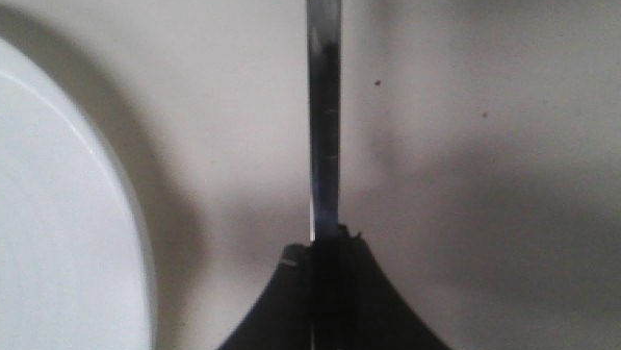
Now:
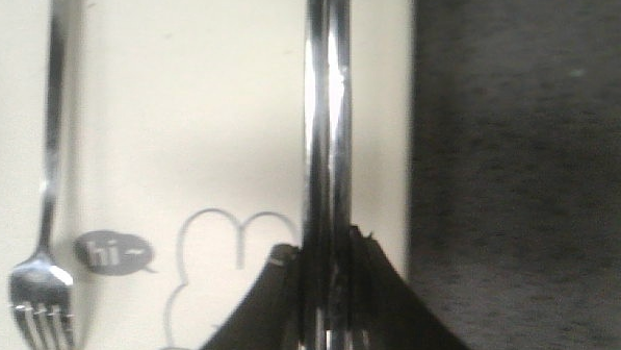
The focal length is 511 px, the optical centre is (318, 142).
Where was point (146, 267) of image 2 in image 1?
out of view
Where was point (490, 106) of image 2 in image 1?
out of view
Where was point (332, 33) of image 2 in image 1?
moved
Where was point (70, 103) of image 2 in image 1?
[347, 215]
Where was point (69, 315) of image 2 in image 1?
out of view
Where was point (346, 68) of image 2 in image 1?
moved
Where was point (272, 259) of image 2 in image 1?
on the gripper
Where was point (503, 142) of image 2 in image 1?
out of view
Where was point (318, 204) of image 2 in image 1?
moved
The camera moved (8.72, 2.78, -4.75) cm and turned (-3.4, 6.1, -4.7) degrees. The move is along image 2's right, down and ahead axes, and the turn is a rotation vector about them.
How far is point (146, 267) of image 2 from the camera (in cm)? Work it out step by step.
In image 1: out of view, so can't triangulate
Depth ≈ 20.3 cm
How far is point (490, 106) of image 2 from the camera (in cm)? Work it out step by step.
In image 1: out of view, so can't triangulate
Depth ≈ 19.3 cm
